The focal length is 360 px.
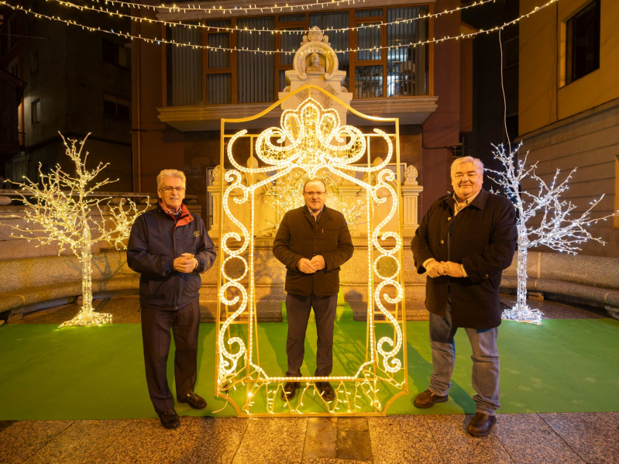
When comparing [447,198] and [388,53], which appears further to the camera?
[388,53]

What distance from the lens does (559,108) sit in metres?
9.46

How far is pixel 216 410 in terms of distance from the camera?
296 centimetres

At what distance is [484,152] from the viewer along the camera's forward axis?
16624mm

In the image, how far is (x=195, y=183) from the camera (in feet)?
40.9

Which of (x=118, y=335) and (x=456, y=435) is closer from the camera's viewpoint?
(x=456, y=435)

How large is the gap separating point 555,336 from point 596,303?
72.9 inches

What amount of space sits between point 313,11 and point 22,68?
17130 mm

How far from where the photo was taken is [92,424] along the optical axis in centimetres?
279

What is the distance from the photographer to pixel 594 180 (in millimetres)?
8409

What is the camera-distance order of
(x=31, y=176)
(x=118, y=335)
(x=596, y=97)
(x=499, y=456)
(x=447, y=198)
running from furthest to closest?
(x=31, y=176), (x=596, y=97), (x=118, y=335), (x=447, y=198), (x=499, y=456)

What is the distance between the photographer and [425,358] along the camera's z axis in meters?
3.99

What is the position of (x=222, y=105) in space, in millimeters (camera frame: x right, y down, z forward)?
(-2688, -3918, 11240)

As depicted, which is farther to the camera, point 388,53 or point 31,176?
point 31,176

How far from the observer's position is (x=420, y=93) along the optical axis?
10966 millimetres

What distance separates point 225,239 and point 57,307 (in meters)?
4.98

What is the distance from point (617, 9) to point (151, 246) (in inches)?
414

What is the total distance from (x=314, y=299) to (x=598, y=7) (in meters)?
10.4

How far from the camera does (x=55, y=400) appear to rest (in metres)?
3.18

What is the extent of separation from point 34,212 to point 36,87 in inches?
650

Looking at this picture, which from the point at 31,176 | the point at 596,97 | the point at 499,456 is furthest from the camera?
the point at 31,176

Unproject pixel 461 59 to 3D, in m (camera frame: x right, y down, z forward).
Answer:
(5.31, -6.04, 12.60)

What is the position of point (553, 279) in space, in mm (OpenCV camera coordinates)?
(4526, 876, 6668)
